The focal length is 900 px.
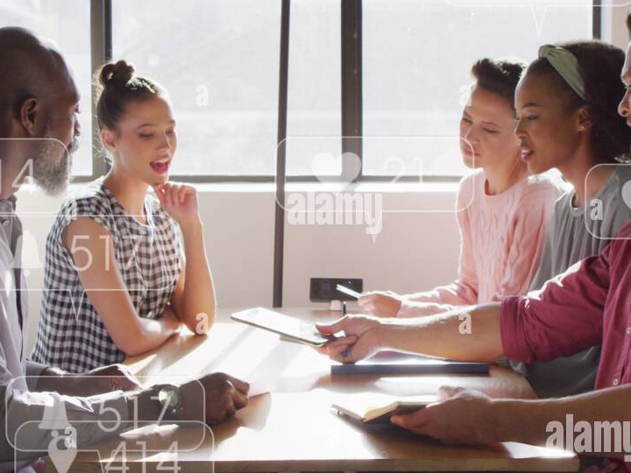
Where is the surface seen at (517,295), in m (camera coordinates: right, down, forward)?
(0.46, 0.13, 2.02)

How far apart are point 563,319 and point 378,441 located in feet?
1.96

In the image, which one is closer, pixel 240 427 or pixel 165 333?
pixel 240 427

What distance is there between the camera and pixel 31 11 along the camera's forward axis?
3594mm

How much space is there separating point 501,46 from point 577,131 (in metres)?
1.59

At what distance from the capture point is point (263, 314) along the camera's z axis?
86.0 inches

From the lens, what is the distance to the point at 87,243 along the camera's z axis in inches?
83.4

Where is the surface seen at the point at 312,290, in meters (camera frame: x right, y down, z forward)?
(-0.01, 0.20, 3.33)

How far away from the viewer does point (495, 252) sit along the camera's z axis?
7.95 feet

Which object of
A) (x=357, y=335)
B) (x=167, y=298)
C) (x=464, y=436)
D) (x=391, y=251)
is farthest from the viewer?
(x=391, y=251)

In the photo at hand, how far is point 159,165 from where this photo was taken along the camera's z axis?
2.29m

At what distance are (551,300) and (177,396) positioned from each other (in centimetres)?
80

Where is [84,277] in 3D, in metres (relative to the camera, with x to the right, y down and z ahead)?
(-0.53, 0.09, 2.09)

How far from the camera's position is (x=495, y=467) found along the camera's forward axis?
50.1 inches

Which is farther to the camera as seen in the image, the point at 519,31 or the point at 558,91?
the point at 519,31

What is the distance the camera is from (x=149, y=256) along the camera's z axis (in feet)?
7.59

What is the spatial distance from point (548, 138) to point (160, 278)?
103 centimetres

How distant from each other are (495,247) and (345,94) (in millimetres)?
1336

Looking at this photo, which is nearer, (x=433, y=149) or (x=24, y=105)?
(x=24, y=105)

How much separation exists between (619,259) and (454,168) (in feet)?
6.06

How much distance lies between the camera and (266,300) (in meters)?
3.30

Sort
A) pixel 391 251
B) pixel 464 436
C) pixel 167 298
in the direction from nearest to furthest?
pixel 464 436 → pixel 167 298 → pixel 391 251

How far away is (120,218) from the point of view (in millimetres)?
2231
